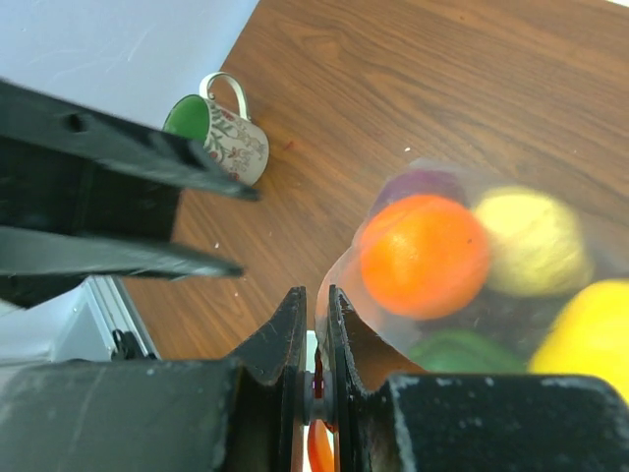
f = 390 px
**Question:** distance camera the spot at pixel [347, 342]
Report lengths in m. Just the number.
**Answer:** 0.086

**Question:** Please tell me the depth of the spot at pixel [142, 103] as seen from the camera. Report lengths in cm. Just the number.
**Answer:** 64.4

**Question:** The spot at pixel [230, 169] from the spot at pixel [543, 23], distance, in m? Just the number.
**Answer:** 0.387

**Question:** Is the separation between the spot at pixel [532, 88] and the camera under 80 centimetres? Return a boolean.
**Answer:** true

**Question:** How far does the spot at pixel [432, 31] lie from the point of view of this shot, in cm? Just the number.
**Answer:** 43.8

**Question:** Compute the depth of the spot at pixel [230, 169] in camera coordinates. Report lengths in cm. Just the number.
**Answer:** 51.8

